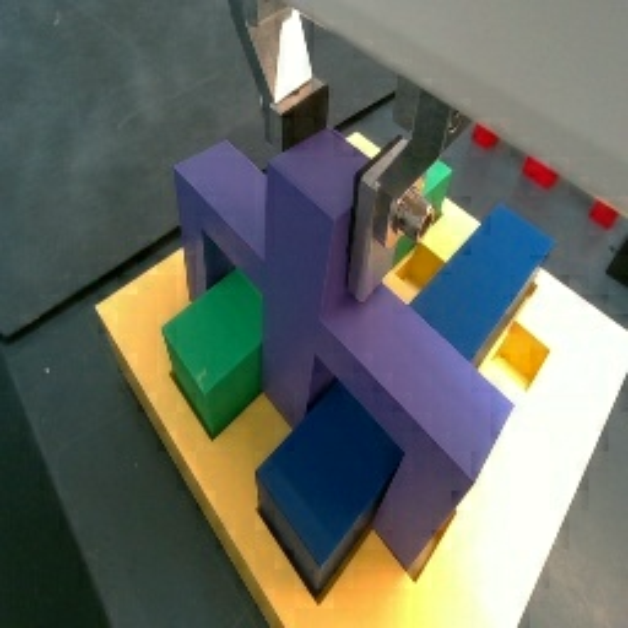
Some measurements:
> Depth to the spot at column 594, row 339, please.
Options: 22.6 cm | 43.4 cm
22.6 cm
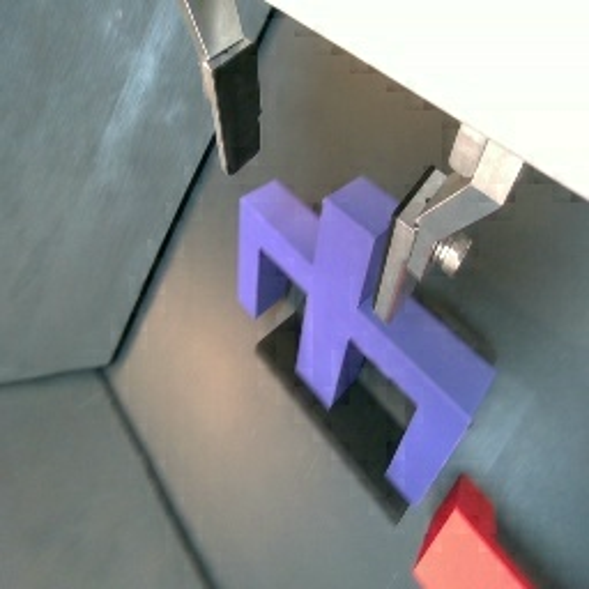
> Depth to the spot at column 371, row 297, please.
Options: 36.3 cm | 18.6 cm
18.6 cm
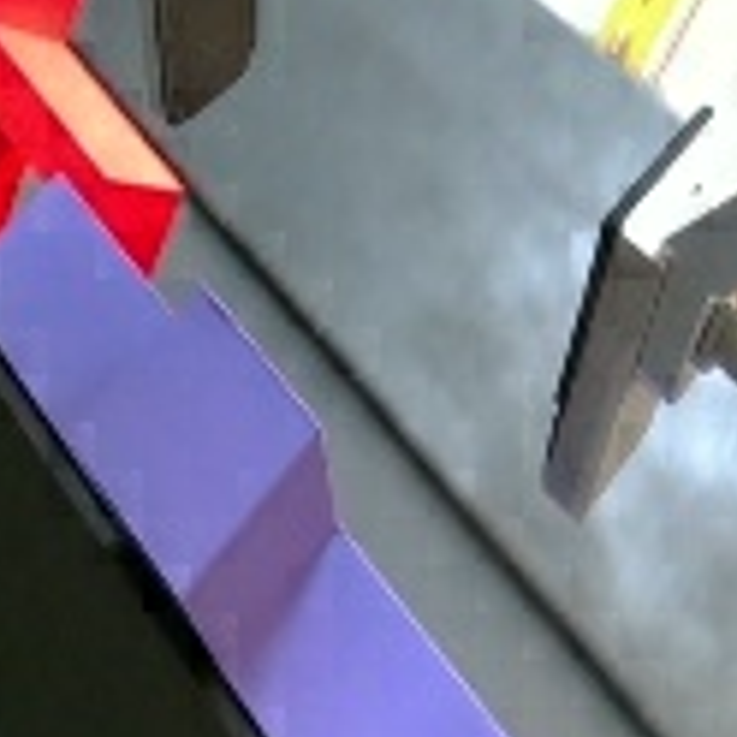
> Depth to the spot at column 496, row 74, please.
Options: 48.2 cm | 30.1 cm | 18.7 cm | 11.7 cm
48.2 cm
